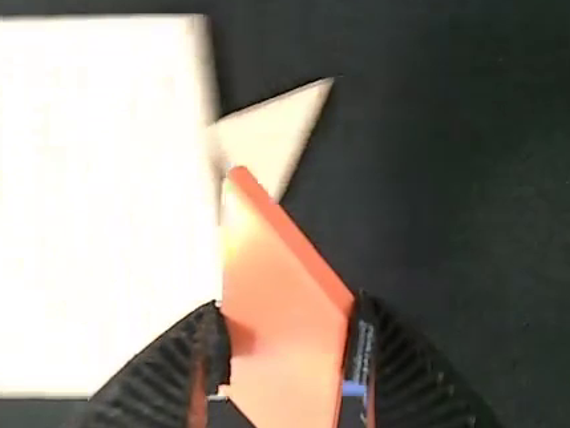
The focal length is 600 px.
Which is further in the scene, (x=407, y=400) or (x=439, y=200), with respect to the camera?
(x=439, y=200)

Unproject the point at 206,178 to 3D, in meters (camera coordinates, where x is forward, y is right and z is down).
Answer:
(0.174, -0.022, -0.010)

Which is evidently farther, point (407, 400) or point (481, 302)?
point (481, 302)

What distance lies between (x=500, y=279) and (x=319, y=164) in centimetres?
6.7

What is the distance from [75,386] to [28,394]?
0.02 m

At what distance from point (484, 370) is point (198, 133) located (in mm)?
121

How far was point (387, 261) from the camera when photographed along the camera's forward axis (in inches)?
7.24

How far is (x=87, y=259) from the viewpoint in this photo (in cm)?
19.2

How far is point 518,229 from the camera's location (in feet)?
0.58

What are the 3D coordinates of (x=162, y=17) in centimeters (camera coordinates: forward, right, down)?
(16.1, -3.2, -5.1)

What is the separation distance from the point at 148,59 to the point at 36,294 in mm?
88

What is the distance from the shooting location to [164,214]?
7.16 inches

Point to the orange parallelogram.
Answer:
(281, 355)

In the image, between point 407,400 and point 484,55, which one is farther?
point 484,55

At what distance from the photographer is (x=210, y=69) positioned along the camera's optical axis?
0.544 feet

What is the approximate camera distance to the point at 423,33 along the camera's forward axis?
0.515 ft

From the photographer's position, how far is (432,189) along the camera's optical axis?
0.569 ft

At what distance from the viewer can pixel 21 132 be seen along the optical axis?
176 millimetres
